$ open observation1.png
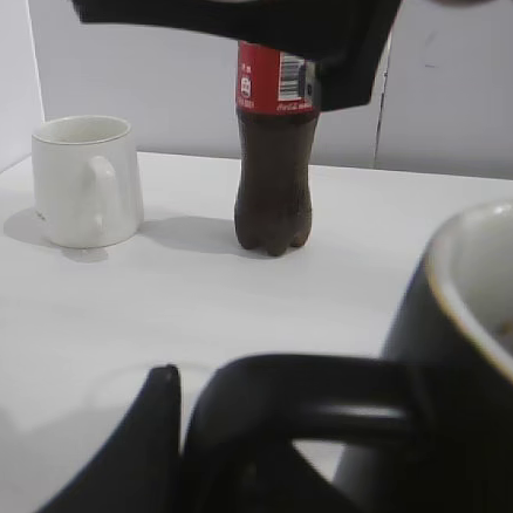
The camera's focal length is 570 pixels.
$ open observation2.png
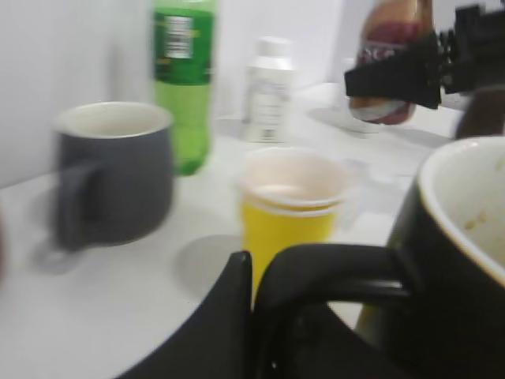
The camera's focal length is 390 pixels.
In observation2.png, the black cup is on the left.
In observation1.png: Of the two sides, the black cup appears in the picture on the right.
